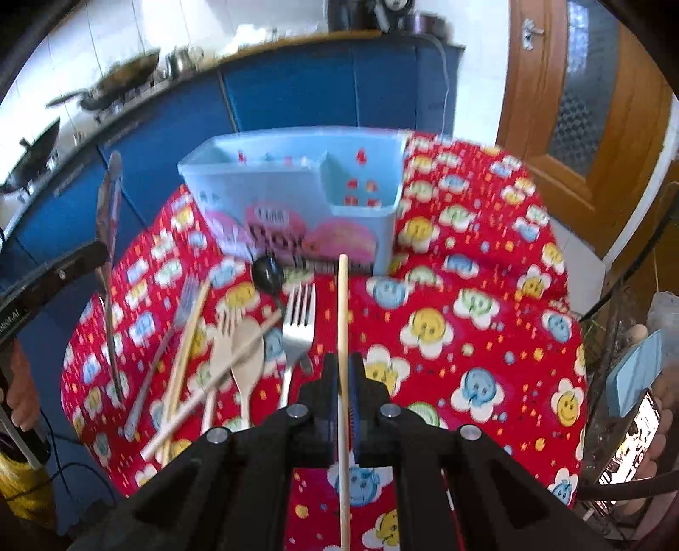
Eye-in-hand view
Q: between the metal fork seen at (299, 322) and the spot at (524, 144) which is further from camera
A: spot at (524, 144)
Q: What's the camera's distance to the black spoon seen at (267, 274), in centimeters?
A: 22.1
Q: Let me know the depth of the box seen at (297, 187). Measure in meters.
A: 0.163
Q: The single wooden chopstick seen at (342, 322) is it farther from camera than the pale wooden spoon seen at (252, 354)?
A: Nope.
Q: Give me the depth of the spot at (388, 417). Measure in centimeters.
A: 7.6
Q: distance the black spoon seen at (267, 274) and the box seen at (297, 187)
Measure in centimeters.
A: 8.7
